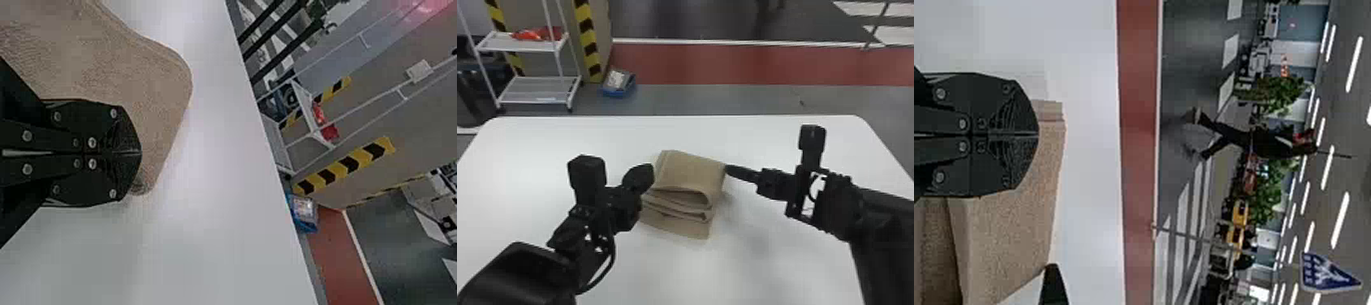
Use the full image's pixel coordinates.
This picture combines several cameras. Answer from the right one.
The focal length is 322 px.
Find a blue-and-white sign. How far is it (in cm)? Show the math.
Position in the image: (1324, 274)
Edge pixels: (1300, 270), (1360, 280)
Apparent span = √((1360 - 1300)² + (280 - 270)²) = 61 px
Physical span ≈ 51.5 cm
Depth = focal length × physical span / apparent span = 322 × 51.5 / 61 = 271.9 cm
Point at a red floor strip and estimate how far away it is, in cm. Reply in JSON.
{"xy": [1140, 107], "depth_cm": 286.3}
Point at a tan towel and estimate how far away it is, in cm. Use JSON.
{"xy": [1016, 231], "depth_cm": 30.5}
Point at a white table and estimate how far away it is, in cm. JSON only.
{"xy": [1086, 181], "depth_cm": 47.4}
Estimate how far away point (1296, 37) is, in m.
12.615
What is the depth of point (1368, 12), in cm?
688.6
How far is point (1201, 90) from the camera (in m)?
5.045
